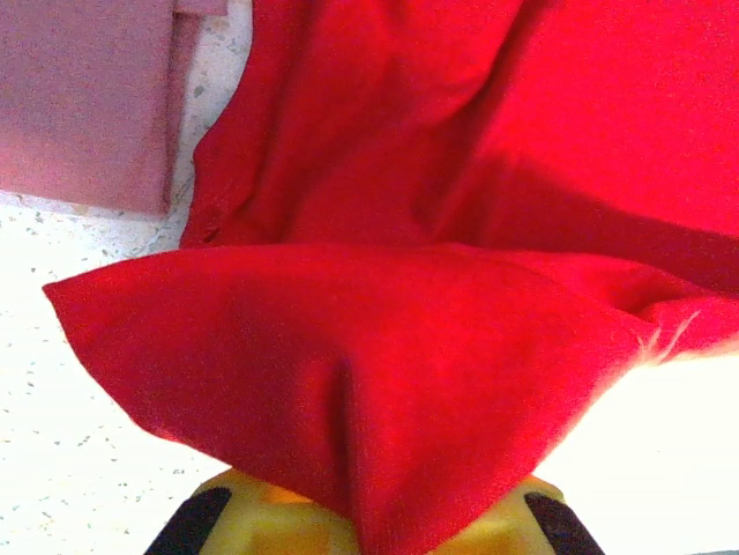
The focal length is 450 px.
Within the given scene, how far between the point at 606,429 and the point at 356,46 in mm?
266

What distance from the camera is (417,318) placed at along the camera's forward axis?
119 millimetres

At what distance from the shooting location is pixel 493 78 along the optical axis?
180mm

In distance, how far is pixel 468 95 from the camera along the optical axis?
0.180 metres

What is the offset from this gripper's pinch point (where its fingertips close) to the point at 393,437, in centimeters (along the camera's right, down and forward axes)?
(0.3, -0.6, -1.4)

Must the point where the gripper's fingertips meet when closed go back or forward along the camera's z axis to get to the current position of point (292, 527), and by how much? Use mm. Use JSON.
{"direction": "back", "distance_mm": 36}

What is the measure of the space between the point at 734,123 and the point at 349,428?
24.8 centimetres

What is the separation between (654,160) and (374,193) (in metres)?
0.139

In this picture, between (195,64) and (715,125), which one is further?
(715,125)

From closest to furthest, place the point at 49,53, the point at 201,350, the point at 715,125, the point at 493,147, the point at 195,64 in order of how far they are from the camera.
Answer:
the point at 201,350, the point at 49,53, the point at 195,64, the point at 493,147, the point at 715,125

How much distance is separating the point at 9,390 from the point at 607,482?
1.117ft

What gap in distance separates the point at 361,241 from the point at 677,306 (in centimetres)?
15.5

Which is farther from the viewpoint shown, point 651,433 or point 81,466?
point 651,433

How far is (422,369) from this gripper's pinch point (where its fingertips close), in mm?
21

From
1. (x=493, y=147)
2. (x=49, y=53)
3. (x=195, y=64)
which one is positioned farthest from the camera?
(x=493, y=147)

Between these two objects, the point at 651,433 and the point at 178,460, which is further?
the point at 651,433

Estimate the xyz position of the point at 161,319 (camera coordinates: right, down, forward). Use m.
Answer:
(-0.054, 0.011, 0.116)

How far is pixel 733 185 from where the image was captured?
0.224 metres

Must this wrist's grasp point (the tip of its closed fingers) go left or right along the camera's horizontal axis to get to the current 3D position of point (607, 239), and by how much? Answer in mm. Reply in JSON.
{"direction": "right", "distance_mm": 112}

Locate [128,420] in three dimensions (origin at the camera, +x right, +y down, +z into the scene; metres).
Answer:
(-0.106, 0.063, 0.196)

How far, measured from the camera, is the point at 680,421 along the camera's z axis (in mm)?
300

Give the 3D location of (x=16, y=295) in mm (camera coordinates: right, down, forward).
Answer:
(-134, 7, 168)

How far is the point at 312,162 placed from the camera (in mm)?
174

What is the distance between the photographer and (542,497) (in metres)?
0.061

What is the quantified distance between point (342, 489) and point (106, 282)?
9.2 centimetres

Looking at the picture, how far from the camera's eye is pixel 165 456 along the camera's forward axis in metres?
0.206

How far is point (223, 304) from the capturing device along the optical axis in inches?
4.59
